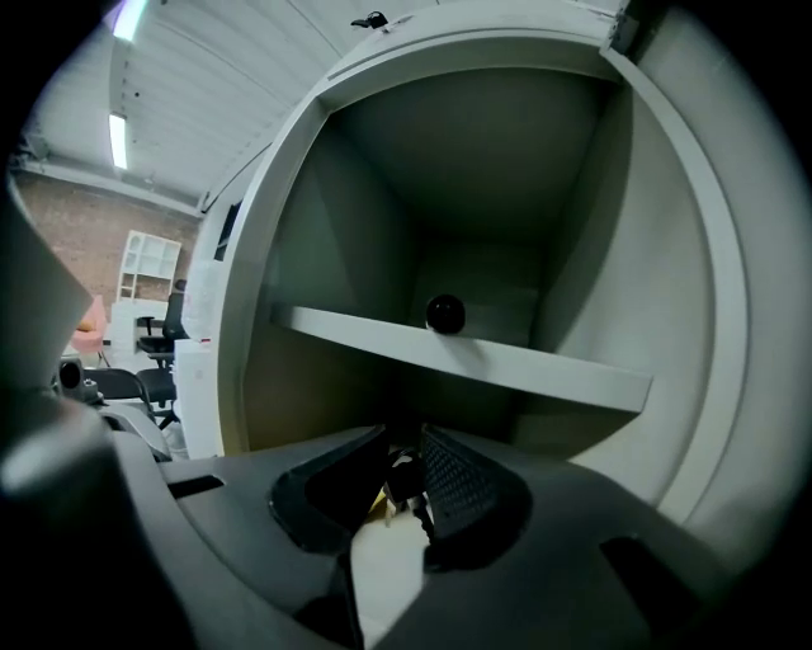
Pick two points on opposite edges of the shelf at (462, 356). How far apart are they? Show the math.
Real span ≈ 2.0 cm
Opposite edges: (459, 376), (467, 337)
Apparent span = √((467 − 459)² + (376 − 337)²) = 40 px
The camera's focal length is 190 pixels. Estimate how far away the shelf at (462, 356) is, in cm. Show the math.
Depth = focal length × real span / apparent span = 190 × 2.0 / 40 = 9.5 cm
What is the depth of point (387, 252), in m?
0.340
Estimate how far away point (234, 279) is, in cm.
11.0
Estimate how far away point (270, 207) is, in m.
0.119
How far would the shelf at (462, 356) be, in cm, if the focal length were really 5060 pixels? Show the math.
Depth = focal length × real span / apparent span = 5060 × 2.0 / 40 = 253.0 cm
